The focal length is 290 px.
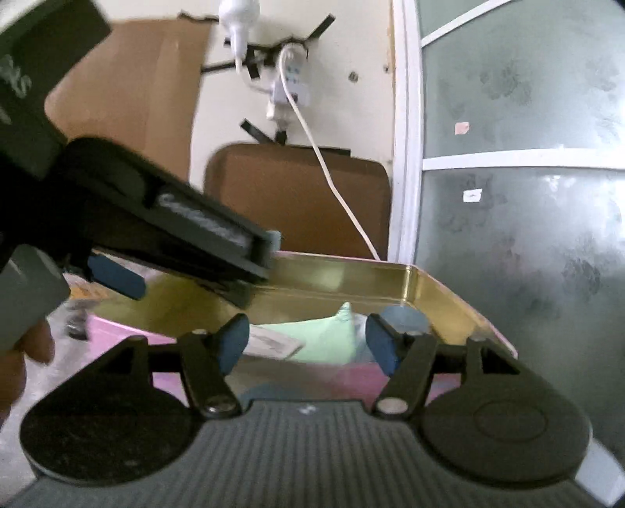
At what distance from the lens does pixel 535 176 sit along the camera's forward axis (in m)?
0.265

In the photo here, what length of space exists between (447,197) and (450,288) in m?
0.149

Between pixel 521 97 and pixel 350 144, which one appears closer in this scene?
pixel 521 97

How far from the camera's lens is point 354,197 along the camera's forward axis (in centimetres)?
53.2

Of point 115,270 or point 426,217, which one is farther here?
point 426,217

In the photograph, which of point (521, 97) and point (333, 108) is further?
point (333, 108)

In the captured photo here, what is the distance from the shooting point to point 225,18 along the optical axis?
14.28 inches

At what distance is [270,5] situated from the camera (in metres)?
0.433

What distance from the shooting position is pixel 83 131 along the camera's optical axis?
38.2cm

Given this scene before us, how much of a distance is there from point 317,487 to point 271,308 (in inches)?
14.18

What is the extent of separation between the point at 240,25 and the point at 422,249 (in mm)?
517

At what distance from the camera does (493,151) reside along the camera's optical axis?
0.330 metres

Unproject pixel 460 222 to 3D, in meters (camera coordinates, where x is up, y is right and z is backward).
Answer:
(0.044, 0.240, -0.407)

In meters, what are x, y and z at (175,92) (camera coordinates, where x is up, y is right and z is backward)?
(0.283, -0.237, -0.424)

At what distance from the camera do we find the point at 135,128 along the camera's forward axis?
417mm

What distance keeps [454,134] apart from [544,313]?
310mm

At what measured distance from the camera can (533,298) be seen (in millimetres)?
270

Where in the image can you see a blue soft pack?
(402, 319)

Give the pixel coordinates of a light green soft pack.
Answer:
[324, 340]
